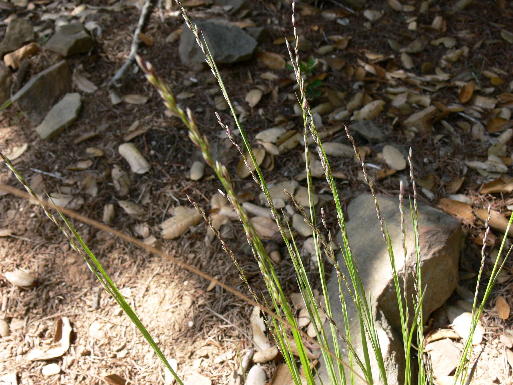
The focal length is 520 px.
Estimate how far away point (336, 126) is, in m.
0.694
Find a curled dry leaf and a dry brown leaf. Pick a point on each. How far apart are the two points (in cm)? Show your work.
Curled dry leaf: at (59, 340), depth: about 55.4 cm
Dry brown leaf: at (180, 223), depth: about 62.4 cm
Gap across the image: about 16.9 cm
Depth gap = 62.4 - 55.4 = 7.0 cm
Total distance = sqrt(gap across the image^2 + depth gap^2) = sqrt(16.9^2 + 7.0^2) = 18.3 cm
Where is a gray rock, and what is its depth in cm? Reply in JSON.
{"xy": [217, 43], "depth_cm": 74.7}
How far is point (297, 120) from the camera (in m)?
0.711
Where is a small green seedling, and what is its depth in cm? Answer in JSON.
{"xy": [306, 73], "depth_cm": 69.9}
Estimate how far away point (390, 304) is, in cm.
52.1
